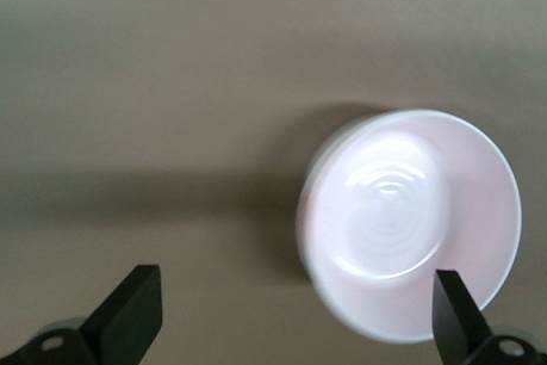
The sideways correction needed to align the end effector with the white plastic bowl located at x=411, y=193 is 0.059 metres right.
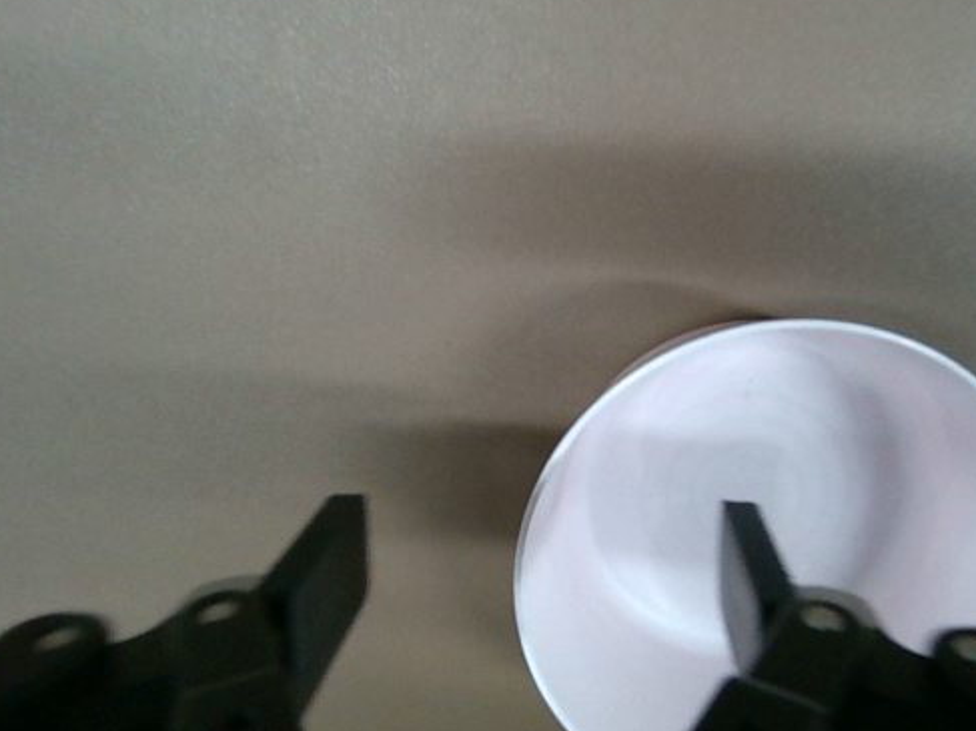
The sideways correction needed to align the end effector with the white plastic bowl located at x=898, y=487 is 0.094 metres right.
